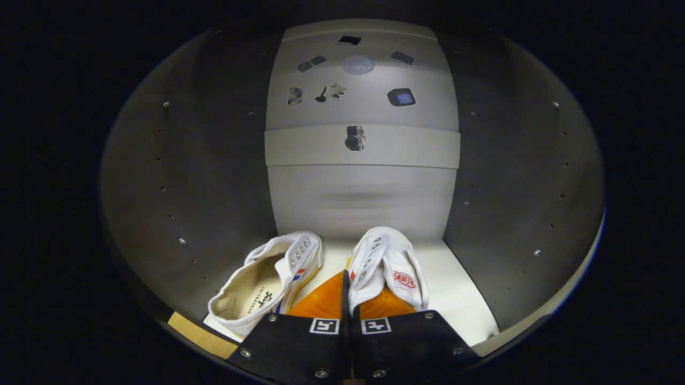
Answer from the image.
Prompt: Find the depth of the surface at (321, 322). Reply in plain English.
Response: Looking through the camera, the surface at (321, 322) is about 0.062m away.

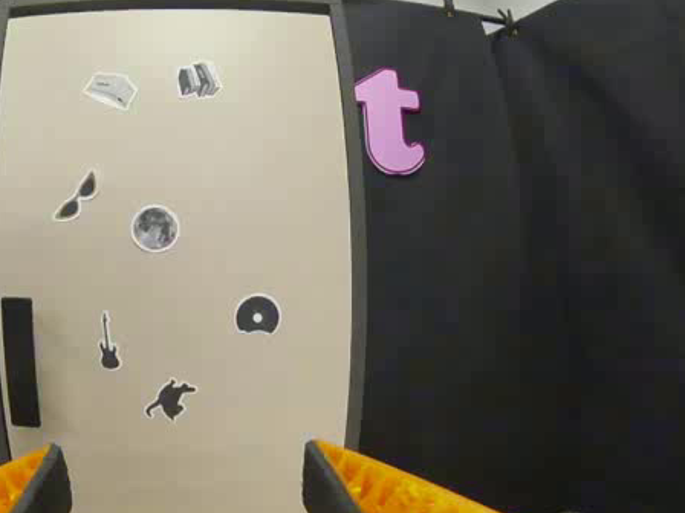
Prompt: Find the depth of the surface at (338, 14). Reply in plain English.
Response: Looking through the camera, the surface at (338, 14) is about 0.515m away.

